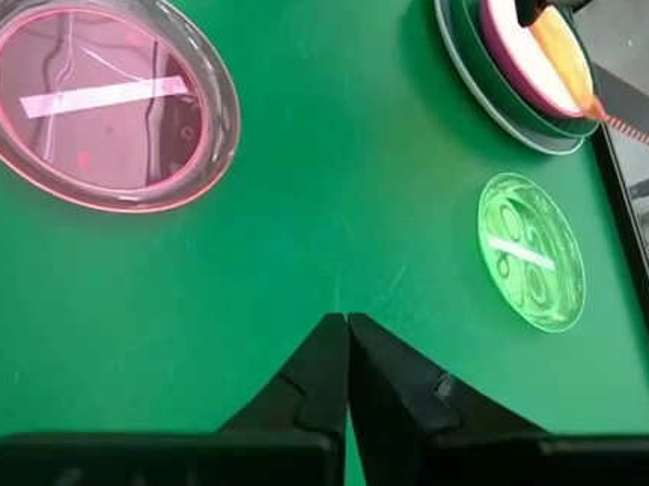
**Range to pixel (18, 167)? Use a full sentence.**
The picture puts pixel (18, 167) at a depth of 23.6 cm.

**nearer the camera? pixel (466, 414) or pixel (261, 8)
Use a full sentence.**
In the depth comparison of pixel (466, 414) and pixel (261, 8), the closer one is pixel (466, 414).

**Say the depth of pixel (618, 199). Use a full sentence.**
In camera coordinates, pixel (618, 199) has a depth of 62.1 cm.

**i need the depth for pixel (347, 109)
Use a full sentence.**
Pixel (347, 109) appears at a camera distance of 40.1 cm.

